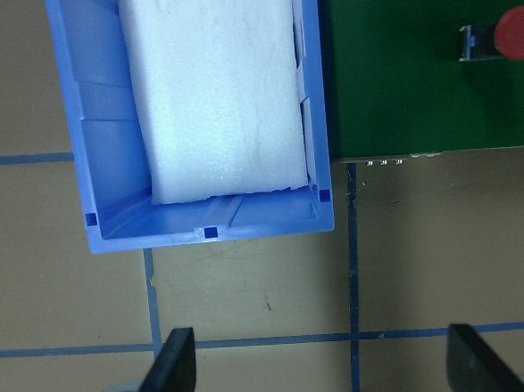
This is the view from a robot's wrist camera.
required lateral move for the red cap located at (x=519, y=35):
right
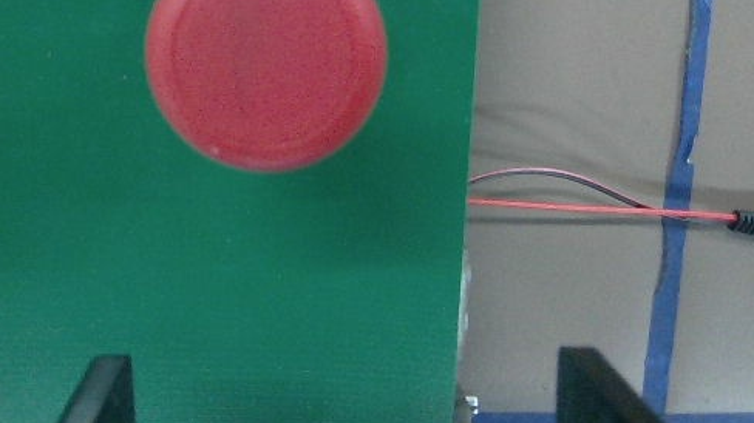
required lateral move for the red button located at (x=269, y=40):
left
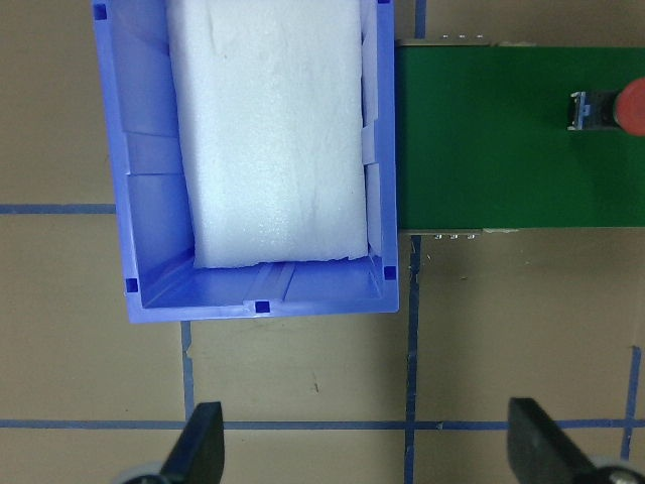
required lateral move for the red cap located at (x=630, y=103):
right
